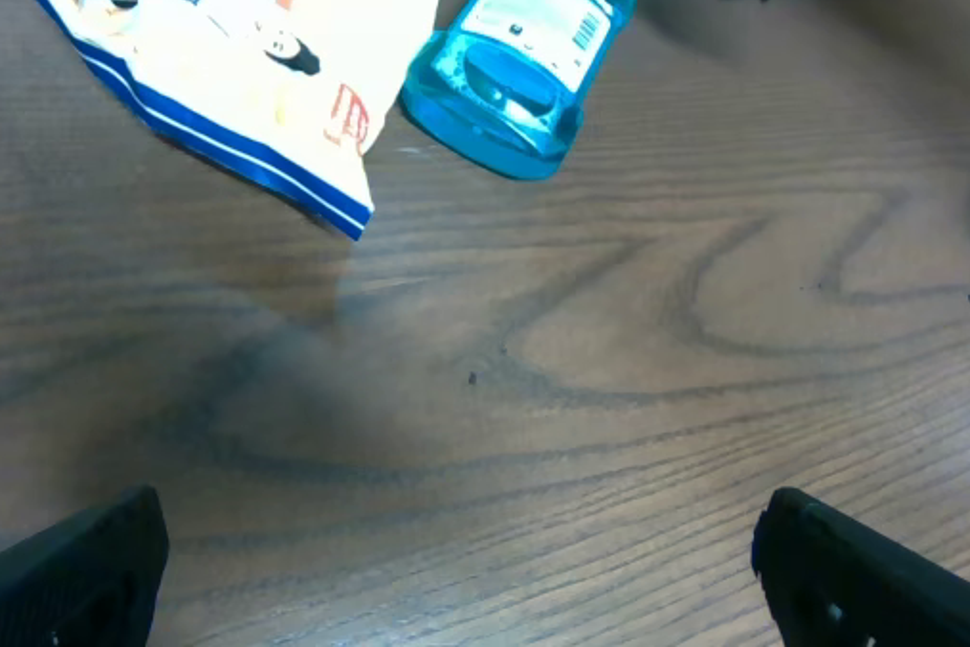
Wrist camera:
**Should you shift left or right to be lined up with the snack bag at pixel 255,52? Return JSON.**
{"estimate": "left"}

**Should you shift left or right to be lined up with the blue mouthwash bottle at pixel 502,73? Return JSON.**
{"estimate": "right"}

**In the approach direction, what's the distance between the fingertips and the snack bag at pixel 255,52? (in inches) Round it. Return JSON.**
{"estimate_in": 6}

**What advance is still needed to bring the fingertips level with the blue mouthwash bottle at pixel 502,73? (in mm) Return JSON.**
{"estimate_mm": 205}

